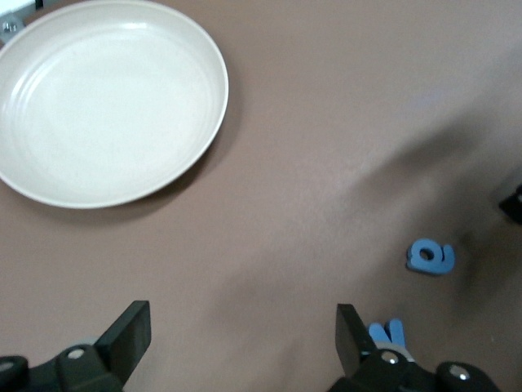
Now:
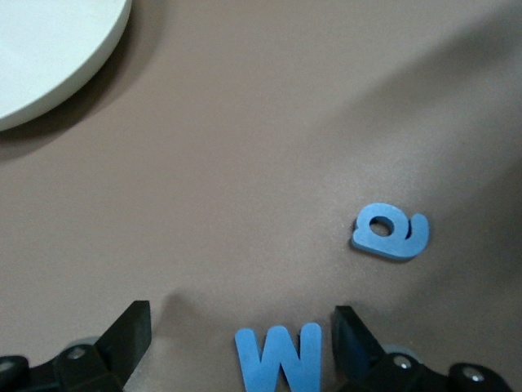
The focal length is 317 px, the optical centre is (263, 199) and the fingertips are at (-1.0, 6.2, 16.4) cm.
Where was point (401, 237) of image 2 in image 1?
[438, 260]
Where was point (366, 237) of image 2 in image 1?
[417, 261]
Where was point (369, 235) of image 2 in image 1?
[419, 260]
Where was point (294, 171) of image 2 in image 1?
[351, 215]
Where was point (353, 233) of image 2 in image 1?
[410, 259]
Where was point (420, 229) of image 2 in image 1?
[449, 255]
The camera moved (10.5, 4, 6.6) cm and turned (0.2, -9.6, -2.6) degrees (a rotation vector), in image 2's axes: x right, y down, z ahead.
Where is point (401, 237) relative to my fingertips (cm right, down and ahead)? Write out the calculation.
In image 1: (438, 260)
Lens distortion: small
Corrected for the turn = (438, 260) rotated by (-0.2, 9.6, 2.6) degrees = (512, 279)
Parallax in x = 512 - 401 = 111 px
Pixels from centre = 512 - 263 = 249 px
Depth = (focal length * move right - pixels from centre * move ahead) / parallax = (317 * 10.5 - 249 * 6.6) / 111 = (3328.5 - 1643.4) / 111 = 1685.1 / 111 = 15.2 cm
Right of the camera = (x - centre x) * depth / focal length = (401 - 263) * 15.2 / 317 = 6.6 cm
Down from the camera = (y - centre y) * depth / focal length = (237 - 199) * 15.2 / 317 = 1.8 cm
Offset = (right, down, depth) - fingertips = (6.6, 1.8, 15.2) - (-1.0, 6.2, 16.4) = (7.6, -4.4, -1.2) cm
Between the fingers? no
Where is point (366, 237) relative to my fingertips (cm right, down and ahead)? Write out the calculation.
In image 1: (417, 261)
Lens distortion: small
Corrected for the turn = (417, 261) rotated by (-0.2, 9.6, 2.6) degrees = (486, 278)
Parallax in x = 486 - 366 = 120 px
Pixels from centre = 486 - 263 = 223 px
Depth = (focal length * move right - pixels from centre * move ahead) / parallax = (317 * 10.5 - 223 * 6.6) / 120 = (3328.5 - 1471.8) / 120 = 1856.7 / 120 = 15.5 cm
Right of the camera = (x - centre x) * depth / focal length = (366 - 263) * 15.5 / 317 = 5.0 cm
Down from the camera = (y - centre y) * depth / focal length = (237 - 199) * 15.5 / 317 = 1.9 cm
Offset = (right, down, depth) - fingertips = (5.0, 1.9, 15.5) - (-1.0, 6.2, 16.4) = (6.0, -4.3, -0.9) cm
Between the fingers? no
